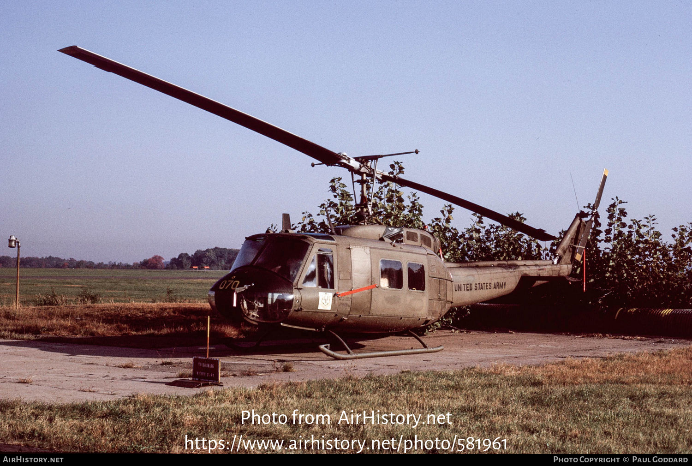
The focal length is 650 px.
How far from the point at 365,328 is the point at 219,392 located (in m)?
5.72

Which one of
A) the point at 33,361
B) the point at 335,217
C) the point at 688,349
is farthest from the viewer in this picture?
the point at 335,217

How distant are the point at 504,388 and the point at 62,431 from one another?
225 inches

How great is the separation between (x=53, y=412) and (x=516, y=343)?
1324cm

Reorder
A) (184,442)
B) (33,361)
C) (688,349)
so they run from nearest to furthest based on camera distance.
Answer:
(184,442)
(33,361)
(688,349)

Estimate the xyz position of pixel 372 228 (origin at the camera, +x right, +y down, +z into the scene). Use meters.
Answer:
(0.59, -0.10, 14.39)

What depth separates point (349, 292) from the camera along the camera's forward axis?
509 inches

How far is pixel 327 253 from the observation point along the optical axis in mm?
12766

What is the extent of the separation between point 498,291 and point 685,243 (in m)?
9.01

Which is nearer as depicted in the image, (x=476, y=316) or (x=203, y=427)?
(x=203, y=427)

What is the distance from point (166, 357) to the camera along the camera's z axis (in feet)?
43.3

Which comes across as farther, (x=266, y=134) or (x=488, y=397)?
(x=266, y=134)

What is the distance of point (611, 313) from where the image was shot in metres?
21.2

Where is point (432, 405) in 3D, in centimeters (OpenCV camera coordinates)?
(101, 203, 759)

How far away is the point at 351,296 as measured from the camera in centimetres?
1298

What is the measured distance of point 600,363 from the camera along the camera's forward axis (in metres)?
11.8

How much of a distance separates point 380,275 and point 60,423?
8231 millimetres

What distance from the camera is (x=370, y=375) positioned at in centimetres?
1023

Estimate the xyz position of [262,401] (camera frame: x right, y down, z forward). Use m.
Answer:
(-1.00, 2.01, 7.75)

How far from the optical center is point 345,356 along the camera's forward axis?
12719 mm

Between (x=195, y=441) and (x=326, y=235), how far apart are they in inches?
300

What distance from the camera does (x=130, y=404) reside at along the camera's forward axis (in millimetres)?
7246

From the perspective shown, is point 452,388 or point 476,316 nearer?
point 452,388
